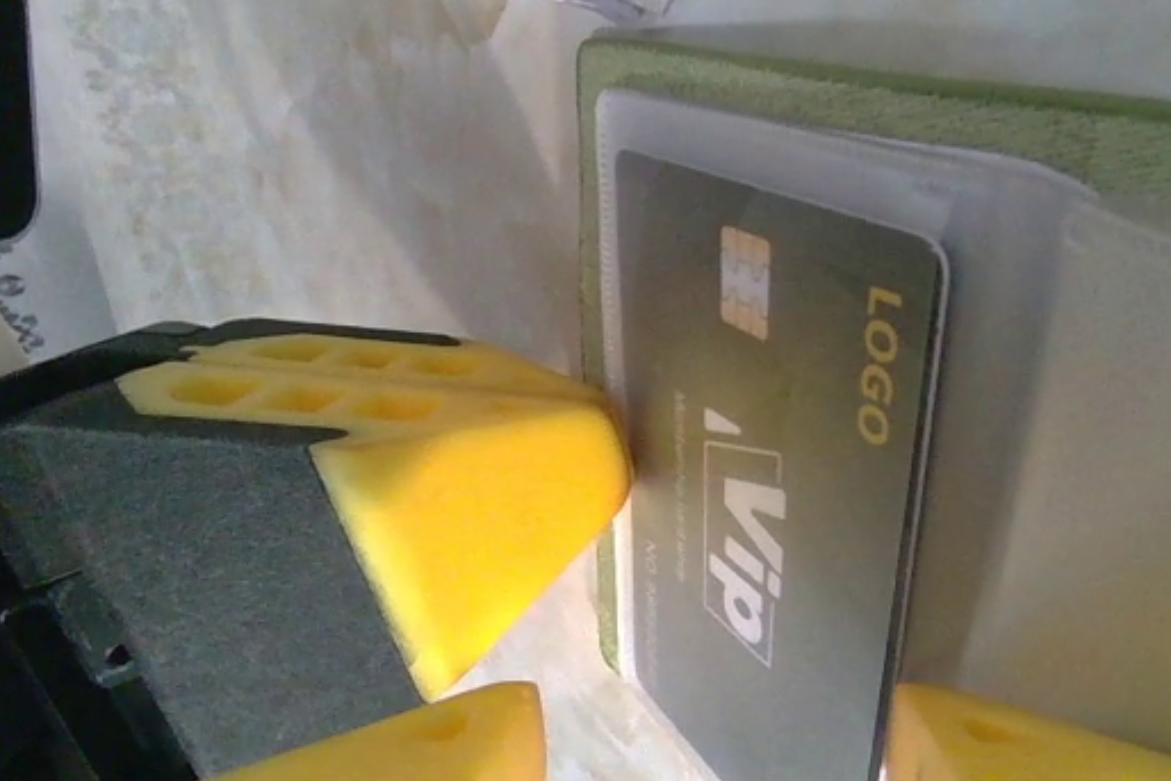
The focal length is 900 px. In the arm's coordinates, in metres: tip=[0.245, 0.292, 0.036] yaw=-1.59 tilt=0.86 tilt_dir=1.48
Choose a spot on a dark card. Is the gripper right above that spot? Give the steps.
Dark card: pixel (782, 495)
Where the gripper would land: (822, 662)
Gap right in the image ≈ -0.007 m
Gap up in the image ≈ 0.019 m
Image right, in the arm's axes = (cos(yaw), sin(yaw)) = (cos(-1.59), sin(-1.59)) = (-0.019, -1.000)
Image up, in the arm's axes = (-sin(yaw), cos(yaw)) = (1.000, -0.019)
Move = gap right × image right + gap up × image up = -0.007 × (-0.019, -1.000) + 0.019 × (1.000, -0.019) = (0.019, 0.007) m
New position = tip + move = (0.245, 0.292) + (0.019, 0.007) = (0.264, 0.299) m
Distance to move = √(0.019² + 0.007²) = 0.02025 m
Lined up (within 0.02 m)? 0.02025 ≥ 0.02, so no
